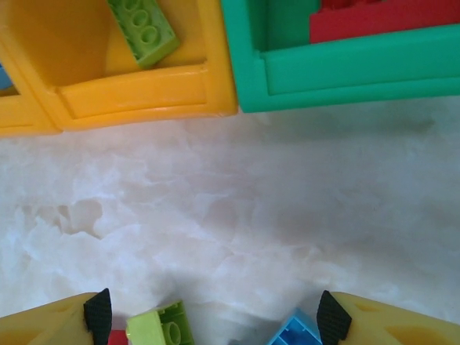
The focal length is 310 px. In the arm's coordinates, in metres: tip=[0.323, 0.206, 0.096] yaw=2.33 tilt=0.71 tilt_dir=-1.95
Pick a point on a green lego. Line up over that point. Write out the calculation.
Green lego: at (151, 38)
Spot straight below the gripper: (265, 280)
Gap right in the image ≈ -0.068 m
Gap up in the image ≈ 0.158 m
Image right, in the arm's axes = (cos(yaw), sin(yaw)) = (cos(2.33), sin(2.33)) = (-0.688, 0.725)
Image up, in the arm's axes = (-sin(yaw), cos(yaw)) = (-0.725, -0.688)
Move = gap right * image right + gap up * image up = -0.068 * (-0.688, 0.725) + 0.158 * (-0.725, -0.688) = (-0.068, -0.158) m
Target = tip + move = (0.323, 0.206) + (-0.068, -0.158) = (0.255, 0.048) m
Length of the move = sqrt((-0.068)^2 + (-0.158)^2) = 0.172 m
Lined up before moving (within 0.02 m)? 0.172 >= 0.02, so no
